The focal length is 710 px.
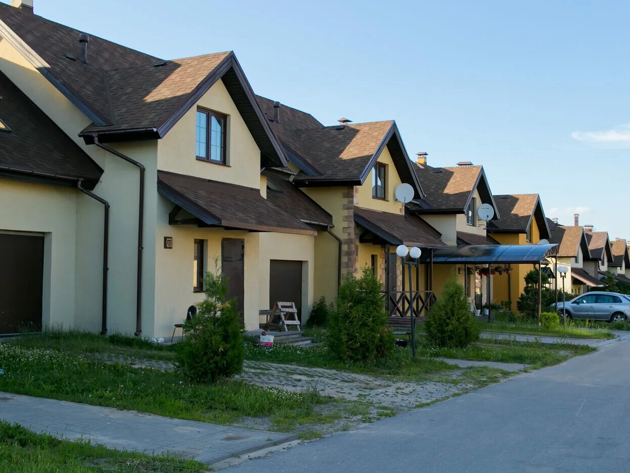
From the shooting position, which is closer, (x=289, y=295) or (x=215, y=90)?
(x=215, y=90)

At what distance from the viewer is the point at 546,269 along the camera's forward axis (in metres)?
37.7

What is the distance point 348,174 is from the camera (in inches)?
917

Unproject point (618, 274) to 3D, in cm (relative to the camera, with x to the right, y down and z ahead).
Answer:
(2807, 352, 6442)

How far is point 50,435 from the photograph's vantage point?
768 centimetres

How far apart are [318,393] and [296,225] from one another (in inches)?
298

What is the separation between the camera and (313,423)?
9.12 meters

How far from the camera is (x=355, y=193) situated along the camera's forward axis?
23526mm

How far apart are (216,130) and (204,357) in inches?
349

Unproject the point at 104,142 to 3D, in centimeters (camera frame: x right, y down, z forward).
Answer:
(-484, -217, 1669)

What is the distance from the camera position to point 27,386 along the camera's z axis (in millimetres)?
10393

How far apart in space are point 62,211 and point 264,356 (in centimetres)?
580

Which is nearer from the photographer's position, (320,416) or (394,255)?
(320,416)

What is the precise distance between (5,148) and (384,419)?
33.9ft

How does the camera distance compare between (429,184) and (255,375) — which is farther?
(429,184)

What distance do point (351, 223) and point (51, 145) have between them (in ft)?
32.7

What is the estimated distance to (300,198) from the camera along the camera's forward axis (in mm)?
23553

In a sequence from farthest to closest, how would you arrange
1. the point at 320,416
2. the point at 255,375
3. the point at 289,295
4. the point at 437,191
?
the point at 437,191 > the point at 289,295 > the point at 255,375 > the point at 320,416

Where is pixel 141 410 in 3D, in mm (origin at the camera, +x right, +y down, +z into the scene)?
(-2255, 2271, 9417)

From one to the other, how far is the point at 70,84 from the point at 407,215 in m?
16.2

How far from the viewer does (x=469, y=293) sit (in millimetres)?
32853

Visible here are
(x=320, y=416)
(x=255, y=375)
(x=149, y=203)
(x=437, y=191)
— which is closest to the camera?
(x=320, y=416)

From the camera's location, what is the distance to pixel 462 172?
32663 mm
